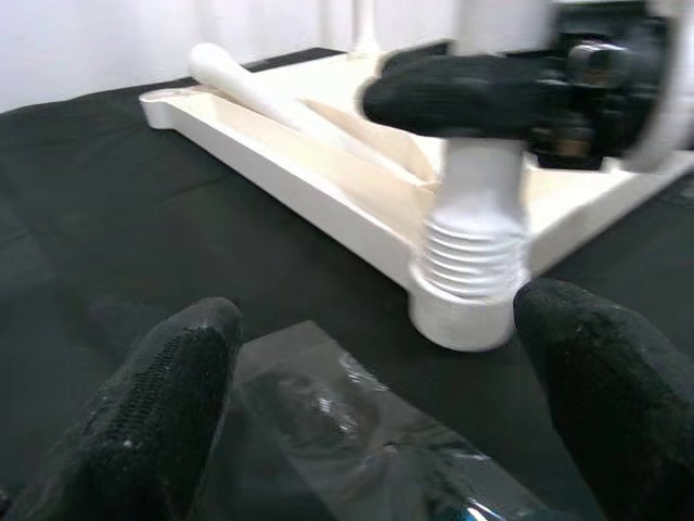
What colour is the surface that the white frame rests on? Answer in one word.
Black

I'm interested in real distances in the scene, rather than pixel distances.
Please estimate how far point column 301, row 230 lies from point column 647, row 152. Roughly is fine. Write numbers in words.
twenty-two centimetres

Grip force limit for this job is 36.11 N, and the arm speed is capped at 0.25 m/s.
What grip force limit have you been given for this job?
The grip force limit is 36.11 N.

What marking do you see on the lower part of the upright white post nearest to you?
It has raised horizontal rings running around it.

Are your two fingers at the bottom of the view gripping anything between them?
No, they are open, with only a clear plastic bag visible in the space between them.

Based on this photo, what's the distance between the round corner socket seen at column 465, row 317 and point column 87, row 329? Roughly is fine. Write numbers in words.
twenty-one centimetres

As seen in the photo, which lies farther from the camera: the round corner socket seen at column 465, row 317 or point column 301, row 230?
point column 301, row 230

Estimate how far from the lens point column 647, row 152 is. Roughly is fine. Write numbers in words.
fourteen centimetres

